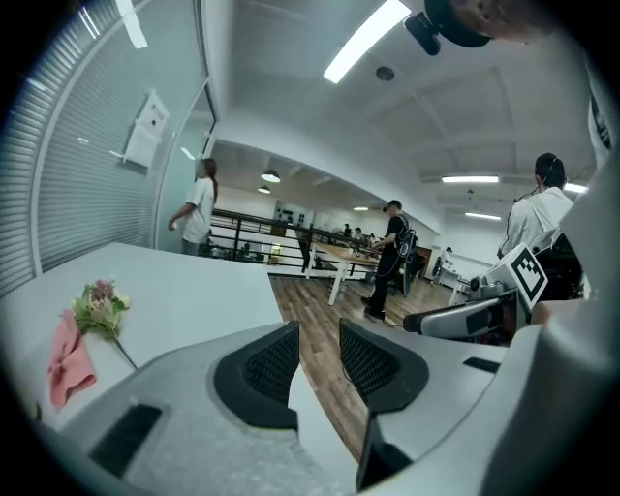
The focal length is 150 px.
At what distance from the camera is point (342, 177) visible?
2.741 m

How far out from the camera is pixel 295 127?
7.176 ft

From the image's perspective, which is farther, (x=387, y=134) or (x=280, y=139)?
(x=387, y=134)

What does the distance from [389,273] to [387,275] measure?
3.9 centimetres

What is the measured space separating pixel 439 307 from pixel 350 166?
3704 millimetres

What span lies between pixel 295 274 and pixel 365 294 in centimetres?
140.4

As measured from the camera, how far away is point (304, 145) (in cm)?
232.8

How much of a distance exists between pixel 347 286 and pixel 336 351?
5.871ft

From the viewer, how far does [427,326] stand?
0.121m

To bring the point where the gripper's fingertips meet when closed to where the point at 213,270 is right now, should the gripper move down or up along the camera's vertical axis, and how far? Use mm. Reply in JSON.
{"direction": "down", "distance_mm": 55}

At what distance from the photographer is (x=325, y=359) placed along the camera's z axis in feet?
3.552

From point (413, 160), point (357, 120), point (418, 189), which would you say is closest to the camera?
point (357, 120)

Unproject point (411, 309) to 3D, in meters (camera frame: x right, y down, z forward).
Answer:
(1.818, 1.157, 2.364)

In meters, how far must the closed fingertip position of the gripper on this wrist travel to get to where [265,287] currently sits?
0.566

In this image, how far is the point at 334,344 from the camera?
4.251ft

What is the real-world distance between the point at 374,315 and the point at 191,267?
7.296 feet

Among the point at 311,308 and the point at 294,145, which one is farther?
the point at 294,145

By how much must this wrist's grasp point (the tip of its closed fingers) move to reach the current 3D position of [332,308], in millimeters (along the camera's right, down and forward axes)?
(243, 794, 1857)

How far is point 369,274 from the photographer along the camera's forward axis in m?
3.349

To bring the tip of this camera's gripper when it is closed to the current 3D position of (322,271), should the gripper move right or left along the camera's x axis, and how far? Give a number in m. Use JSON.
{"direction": "right", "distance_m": 0.160}

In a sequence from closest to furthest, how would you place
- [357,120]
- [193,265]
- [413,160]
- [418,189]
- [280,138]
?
[193,265] → [280,138] → [357,120] → [413,160] → [418,189]

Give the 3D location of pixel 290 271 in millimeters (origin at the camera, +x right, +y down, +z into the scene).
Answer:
(-484, 458, 2823)

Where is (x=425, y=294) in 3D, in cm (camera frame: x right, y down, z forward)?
(308.6, 127.4, 342.2)

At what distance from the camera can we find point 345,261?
1.946 meters

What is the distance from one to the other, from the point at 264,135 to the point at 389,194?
10.054 feet

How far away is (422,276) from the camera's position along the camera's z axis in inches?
200.53

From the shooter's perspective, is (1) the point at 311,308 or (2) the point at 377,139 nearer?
(1) the point at 311,308
